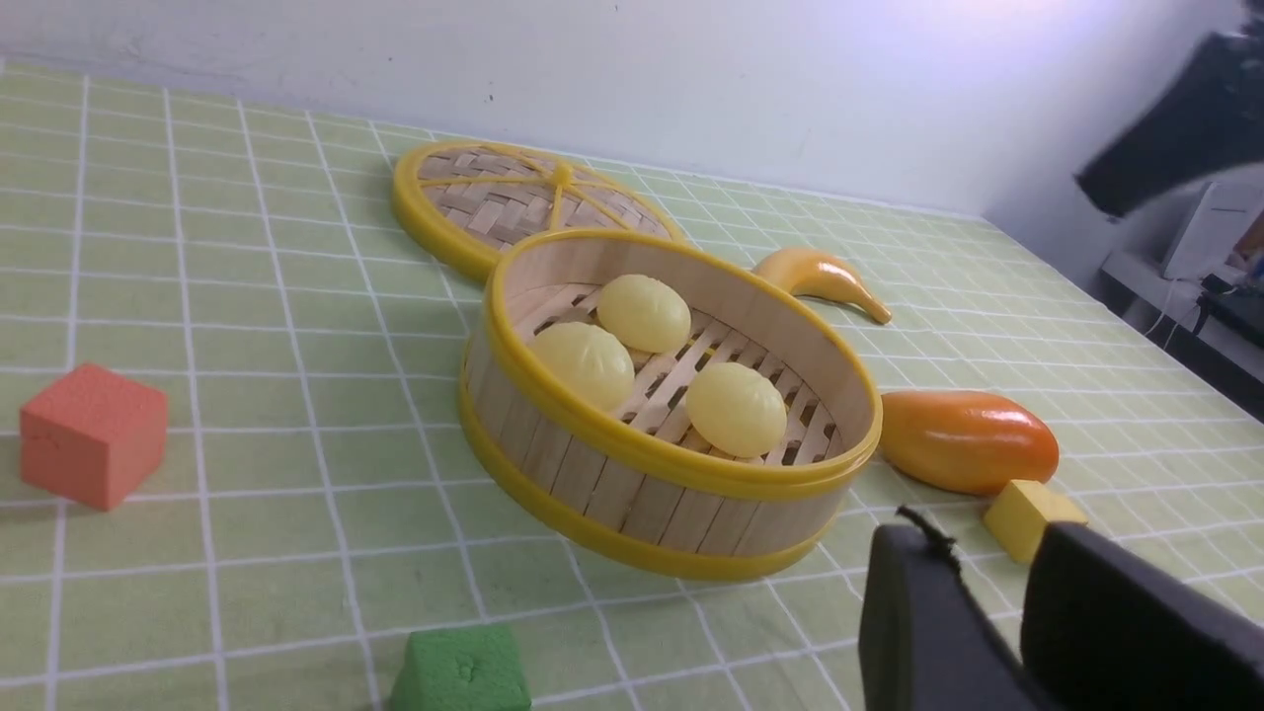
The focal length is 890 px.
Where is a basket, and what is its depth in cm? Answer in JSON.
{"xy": [632, 449], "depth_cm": 37.3}
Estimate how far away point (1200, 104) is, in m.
0.37
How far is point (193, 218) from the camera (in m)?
0.51
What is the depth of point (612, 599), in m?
0.38
